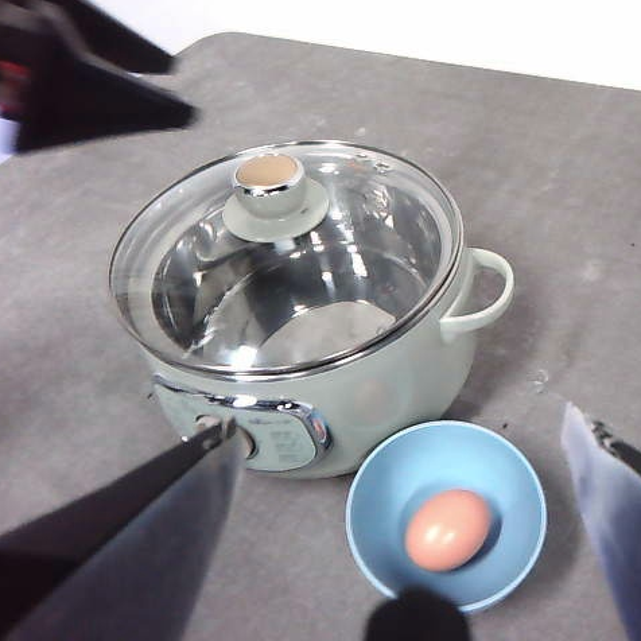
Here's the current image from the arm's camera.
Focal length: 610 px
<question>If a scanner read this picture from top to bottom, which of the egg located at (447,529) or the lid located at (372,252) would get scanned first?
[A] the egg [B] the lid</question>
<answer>[B]</answer>
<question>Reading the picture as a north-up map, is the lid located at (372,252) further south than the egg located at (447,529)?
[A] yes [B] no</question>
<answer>[B]</answer>
